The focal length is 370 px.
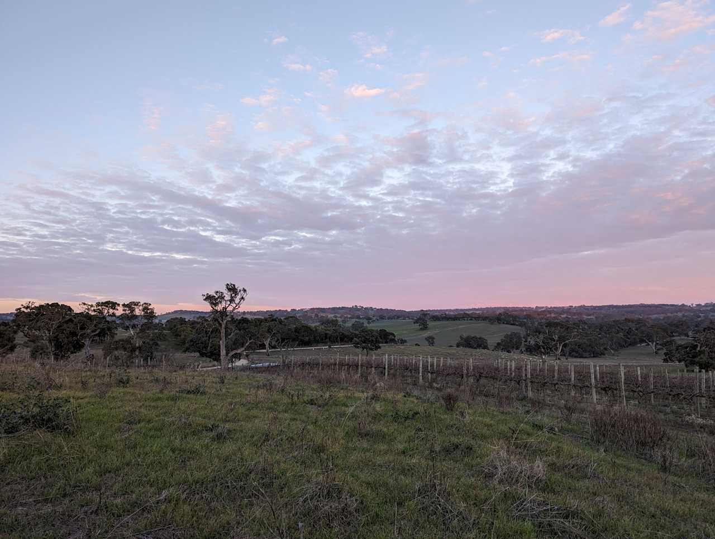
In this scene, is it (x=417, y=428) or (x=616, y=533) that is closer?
(x=616, y=533)

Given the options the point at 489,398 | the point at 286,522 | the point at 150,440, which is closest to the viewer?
the point at 286,522

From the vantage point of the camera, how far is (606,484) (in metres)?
6.56

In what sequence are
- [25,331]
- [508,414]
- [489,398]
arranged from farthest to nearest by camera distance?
[25,331], [489,398], [508,414]

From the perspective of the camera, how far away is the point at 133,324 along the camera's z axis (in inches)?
1902

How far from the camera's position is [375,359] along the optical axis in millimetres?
41719

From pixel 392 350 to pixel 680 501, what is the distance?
5771 cm

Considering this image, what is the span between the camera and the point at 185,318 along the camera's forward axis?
75.4m

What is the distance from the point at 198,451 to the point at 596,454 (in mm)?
8440

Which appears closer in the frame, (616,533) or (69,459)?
(616,533)

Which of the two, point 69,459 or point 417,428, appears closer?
point 69,459

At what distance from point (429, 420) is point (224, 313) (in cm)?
2658

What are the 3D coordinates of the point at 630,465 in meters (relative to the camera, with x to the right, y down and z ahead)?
(5.89, 4.22, 8.05)

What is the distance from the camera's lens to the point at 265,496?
193 inches

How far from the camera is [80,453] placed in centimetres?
600

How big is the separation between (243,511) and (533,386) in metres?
27.8

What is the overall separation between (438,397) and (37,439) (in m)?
12.2

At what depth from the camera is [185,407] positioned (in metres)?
9.70

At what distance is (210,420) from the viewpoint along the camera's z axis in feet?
28.5

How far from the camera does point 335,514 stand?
182 inches

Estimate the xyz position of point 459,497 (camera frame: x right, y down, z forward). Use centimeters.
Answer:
(147, 327, 538)

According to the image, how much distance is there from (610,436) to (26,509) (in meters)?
12.3

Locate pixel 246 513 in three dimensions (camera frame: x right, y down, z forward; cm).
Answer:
(-136, 297, 455)
